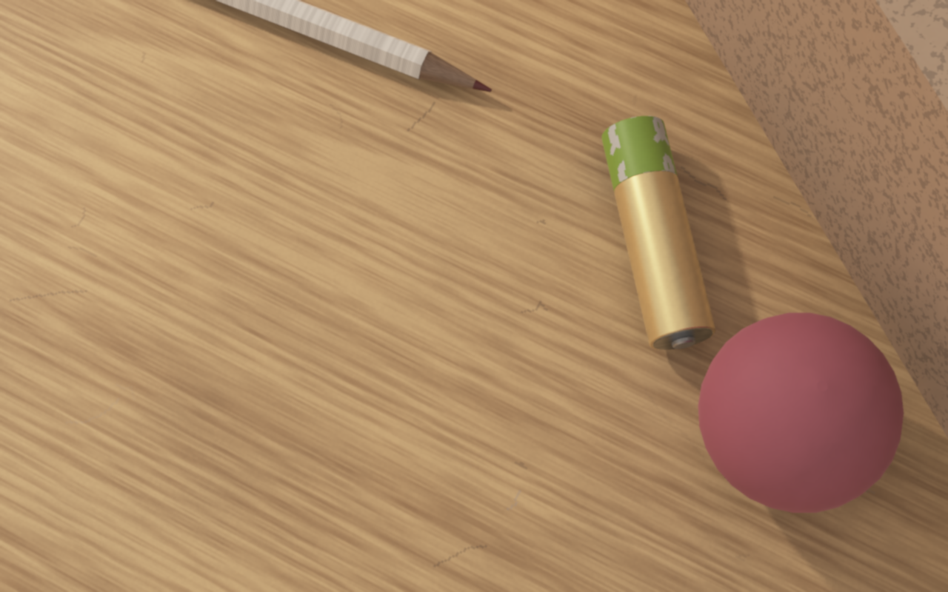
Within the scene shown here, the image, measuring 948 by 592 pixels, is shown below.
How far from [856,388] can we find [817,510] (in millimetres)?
28

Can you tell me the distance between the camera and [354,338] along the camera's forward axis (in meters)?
0.308

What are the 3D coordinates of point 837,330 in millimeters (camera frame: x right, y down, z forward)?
(70, 7, 272)

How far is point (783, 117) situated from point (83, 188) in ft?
0.516

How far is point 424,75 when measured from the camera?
323mm

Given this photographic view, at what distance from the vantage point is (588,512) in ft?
0.970

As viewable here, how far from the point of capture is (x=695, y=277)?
0.299 metres

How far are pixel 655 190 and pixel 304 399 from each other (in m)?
0.088

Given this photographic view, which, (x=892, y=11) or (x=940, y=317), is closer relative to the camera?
(x=892, y=11)

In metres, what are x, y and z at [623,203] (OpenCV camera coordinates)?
(0.032, -0.020, 0.307)

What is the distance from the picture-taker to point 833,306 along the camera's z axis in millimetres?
310

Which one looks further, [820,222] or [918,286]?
[820,222]

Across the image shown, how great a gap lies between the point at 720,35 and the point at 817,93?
0.138 feet

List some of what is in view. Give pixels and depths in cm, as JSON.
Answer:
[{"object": "ball", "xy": [800, 412], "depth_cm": 26.2}]

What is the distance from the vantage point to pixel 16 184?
0.320 meters

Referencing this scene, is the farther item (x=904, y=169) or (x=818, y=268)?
(x=818, y=268)

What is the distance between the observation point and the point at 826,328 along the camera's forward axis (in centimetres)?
27.2

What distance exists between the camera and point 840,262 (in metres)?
0.313
